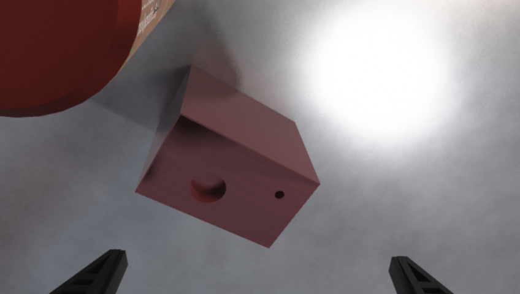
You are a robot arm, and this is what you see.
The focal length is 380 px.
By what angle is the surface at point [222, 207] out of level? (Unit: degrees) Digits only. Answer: 0
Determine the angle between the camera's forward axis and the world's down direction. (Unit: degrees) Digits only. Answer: 28
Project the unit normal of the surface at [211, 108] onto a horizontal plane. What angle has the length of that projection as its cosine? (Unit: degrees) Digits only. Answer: 0
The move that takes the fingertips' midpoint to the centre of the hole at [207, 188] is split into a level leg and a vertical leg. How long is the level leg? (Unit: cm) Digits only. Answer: 2
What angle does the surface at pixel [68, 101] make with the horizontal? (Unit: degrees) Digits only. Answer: 45
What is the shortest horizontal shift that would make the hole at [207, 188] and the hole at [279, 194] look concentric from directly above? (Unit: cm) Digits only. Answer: 3
